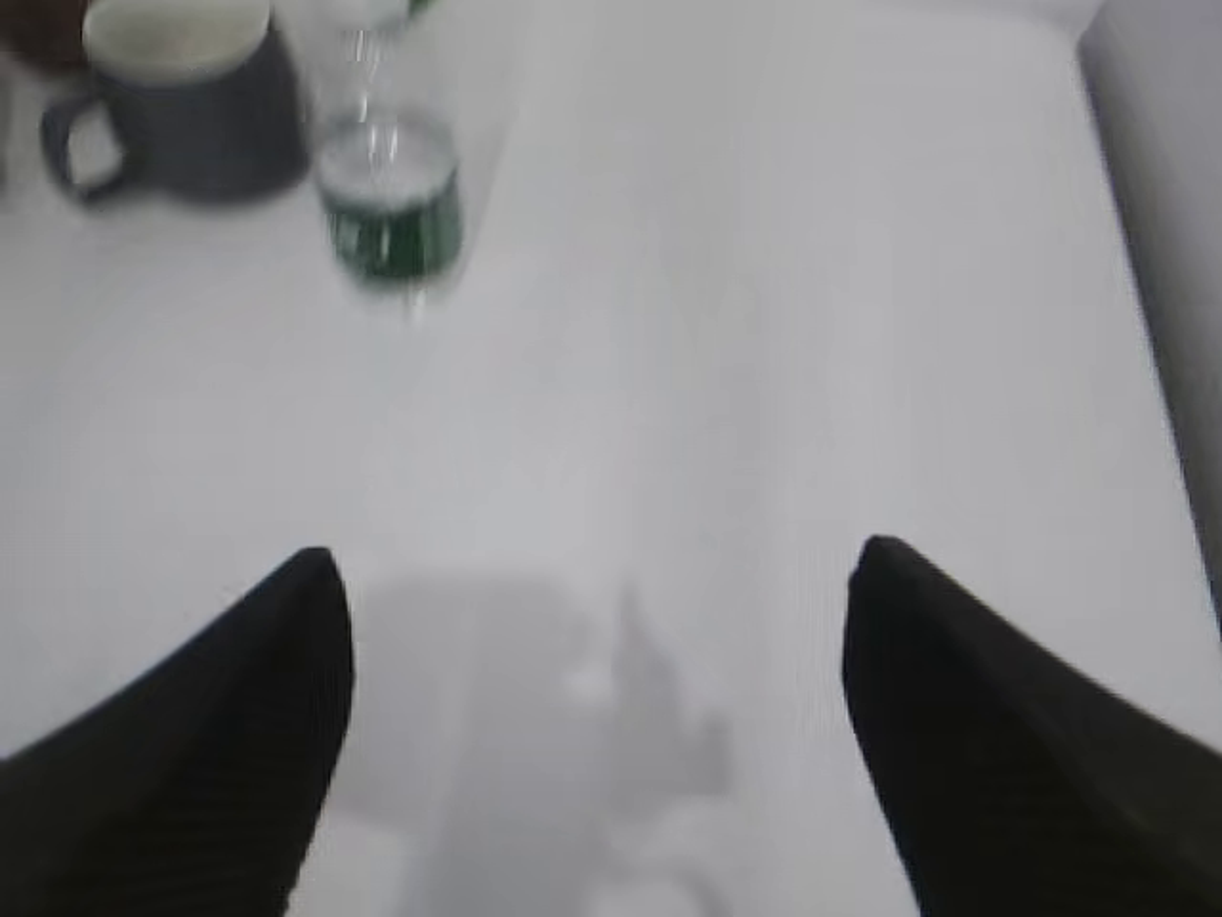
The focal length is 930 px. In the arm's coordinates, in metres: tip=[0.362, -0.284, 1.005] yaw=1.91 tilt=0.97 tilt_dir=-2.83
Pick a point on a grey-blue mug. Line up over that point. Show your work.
Grey-blue mug: at (178, 98)
Where the gripper would land: (567, 847)
Gap right in the picture ≈ -0.158 m
Gap up in the picture ≈ 0.266 m
Picture right, in the arm's axes = (cos(yaw), sin(yaw)) = (cos(1.91), sin(1.91)) = (-0.333, 0.943)
Picture up, in the arm's axes = (-sin(yaw), cos(yaw)) = (-0.943, -0.333)
Move = gap right * picture right + gap up * picture up = -0.158 * (-0.333, 0.943) + 0.266 * (-0.943, -0.333) = (-0.198, -0.238) m
Target = tip + move = (0.362, -0.284) + (-0.198, -0.238) = (0.164, -0.522) m
Length of the move = sqrt((-0.198)^2 + (-0.238)^2) = 0.310 m
Lined up before the move (within 0.02 m)? 0.310 >= 0.02, so no
